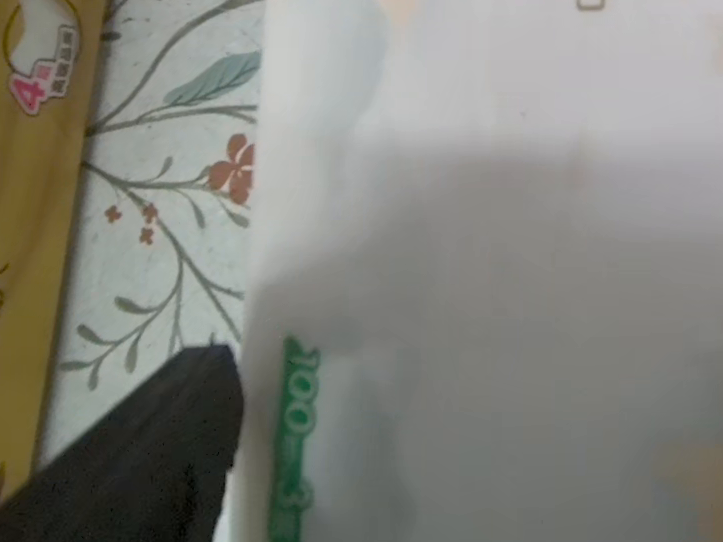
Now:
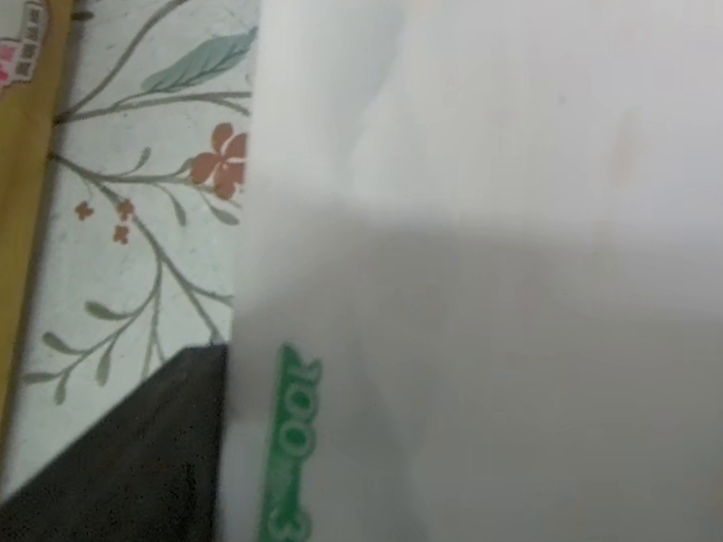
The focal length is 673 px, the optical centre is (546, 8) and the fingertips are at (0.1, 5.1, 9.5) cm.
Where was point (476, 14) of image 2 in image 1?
[450, 43]
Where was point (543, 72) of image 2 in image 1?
[508, 95]
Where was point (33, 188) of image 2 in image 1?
[67, 194]
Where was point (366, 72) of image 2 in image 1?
[354, 92]
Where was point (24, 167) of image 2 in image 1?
[59, 175]
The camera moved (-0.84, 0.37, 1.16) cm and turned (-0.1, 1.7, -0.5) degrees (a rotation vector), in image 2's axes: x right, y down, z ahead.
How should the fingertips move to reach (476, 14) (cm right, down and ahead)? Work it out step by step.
Match in image 1: (450, 43)
Lens distortion: small
Without the rotation = (450, 43) rotated by (0.1, -1.7, 0.5) degrees = (429, 41)
Parallax in x = 429 - 476 = -47 px
Pixels from centre = 429 - 546 = -117 px
Depth = (focal length * move right - pixels from centre * move ahead) / parallax = (673 * (-0.84) - (-117) * 1.16) / (-47) = (-565.32 - (-135.72)) / (-47) = -429.6 / (-47) = 9.1 cm
Right of the camera = (x - centre x) * depth / focal length = (476 - 546) * 9.1 / 673 = -0.9 cm
Down from the camera = (y - centre y) * depth / focal length = (14 - 8) * 9.1 / 673 = 0.1 cm
From the fingertips = (right, down, depth) - fingertips = (-0.9, 0.1, 9.1) - (0.1, 5.1, 9.5) = (-1.0, -5.0, -0.4) cm
Between the fingers? no
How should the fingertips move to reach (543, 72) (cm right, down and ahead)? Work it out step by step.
Match in image 1: (508, 95)
Lens distortion: small
Without the rotation = (508, 95) rotated by (0.1, -1.7, 0.5) degrees = (487, 94)
Parallax in x = 487 - 543 = -56 px
Pixels from centre = 487 - 546 = -59 px
Depth = (focal length * move right - pixels from centre * move ahead) / parallax = (673 * (-0.84) - (-59) * 1.16) / (-56) = (-565.32 - (-68.44)) / (-56) = -496.88 / (-56) = 8.9 cm
Right of the camera = (x - centre x) * depth / focal length = (543 - 546) * 8.9 / 673 = 0.0 cm
Down from the camera = (y - centre y) * depth / focal length = (72 - 8) * 8.9 / 673 = 0.8 cm
From the fingertips = (right, down, depth) - fingertips = (0.0, 0.8, 8.9) - (0.1, 5.1, 9.5) = (-0.1, -4.3, -0.6) cm
Between the fingers? no
